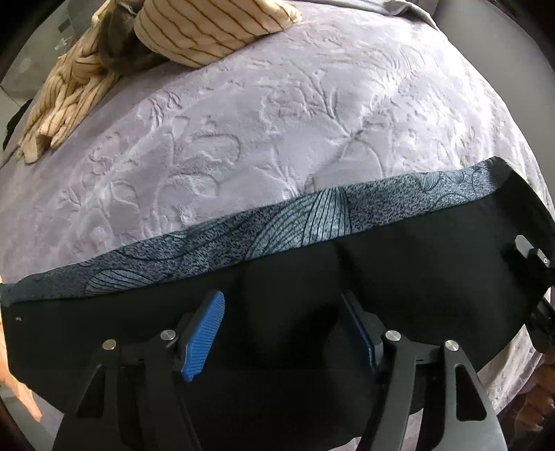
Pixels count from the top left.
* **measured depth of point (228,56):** 19.3 cm
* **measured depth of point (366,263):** 13.8 cm
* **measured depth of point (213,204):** 14.9 cm
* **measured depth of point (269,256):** 14.6 cm
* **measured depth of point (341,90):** 15.7 cm
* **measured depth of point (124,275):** 13.7 cm
